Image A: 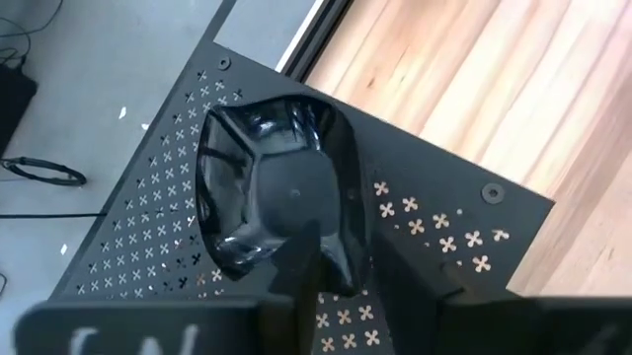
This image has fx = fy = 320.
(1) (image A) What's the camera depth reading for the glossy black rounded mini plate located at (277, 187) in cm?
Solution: The depth of the glossy black rounded mini plate located at (277, 187) is 15.3 centimeters.
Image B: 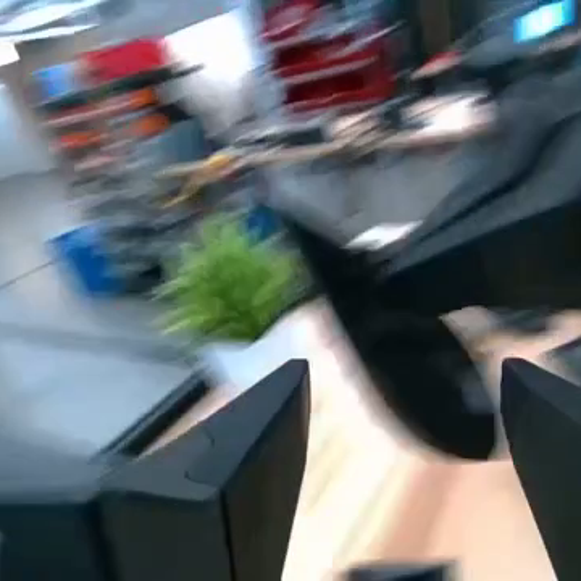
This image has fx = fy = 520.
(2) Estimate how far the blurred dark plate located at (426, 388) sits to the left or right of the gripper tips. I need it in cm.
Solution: The lateral shift required before the jaws line up with the blurred dark plate located at (426, 388) is 0.8 centimeters to the right.
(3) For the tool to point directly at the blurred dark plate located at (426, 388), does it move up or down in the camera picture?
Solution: To aim directly at the blurred dark plate located at (426, 388), the end effector must shift, in its own camera frame, down.
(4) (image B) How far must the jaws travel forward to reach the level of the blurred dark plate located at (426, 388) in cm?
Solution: The axial distance from the jaws to the blurred dark plate located at (426, 388) is 3.7 centimeters.
